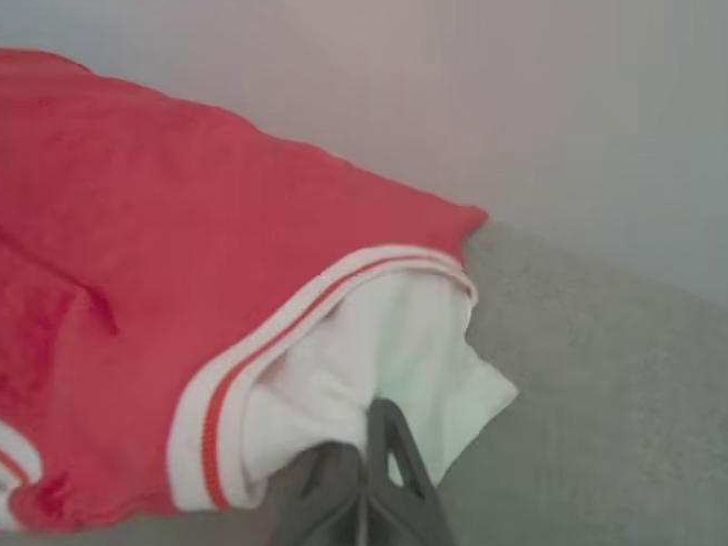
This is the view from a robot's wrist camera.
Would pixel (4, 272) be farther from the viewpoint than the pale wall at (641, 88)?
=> no
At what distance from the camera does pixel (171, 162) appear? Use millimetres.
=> 261 mm
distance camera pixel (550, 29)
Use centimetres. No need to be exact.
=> 30 cm
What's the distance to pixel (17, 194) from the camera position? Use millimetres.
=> 247 mm
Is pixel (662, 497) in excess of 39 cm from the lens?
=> no
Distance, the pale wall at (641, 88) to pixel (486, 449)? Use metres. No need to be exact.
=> 0.21 m
